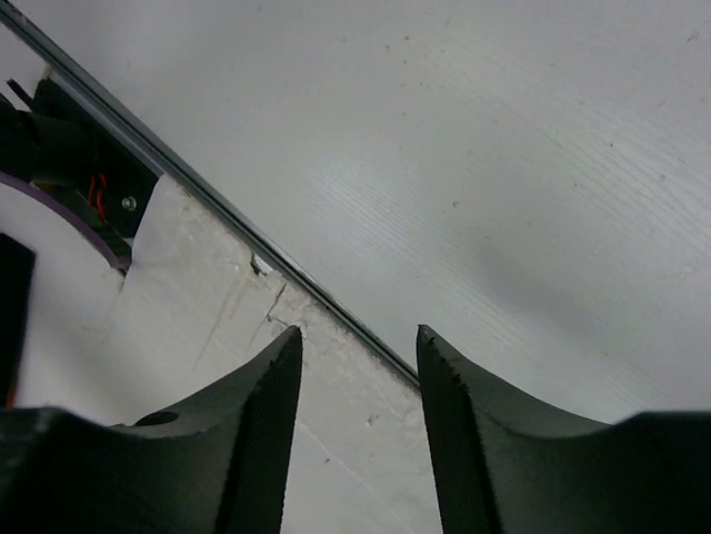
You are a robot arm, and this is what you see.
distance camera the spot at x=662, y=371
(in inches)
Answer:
10.2 in
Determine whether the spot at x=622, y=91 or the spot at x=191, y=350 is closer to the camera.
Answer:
The spot at x=622, y=91
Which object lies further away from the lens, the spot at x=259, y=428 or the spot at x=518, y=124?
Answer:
The spot at x=518, y=124
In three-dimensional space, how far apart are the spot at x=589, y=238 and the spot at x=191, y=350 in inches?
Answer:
13.7 in
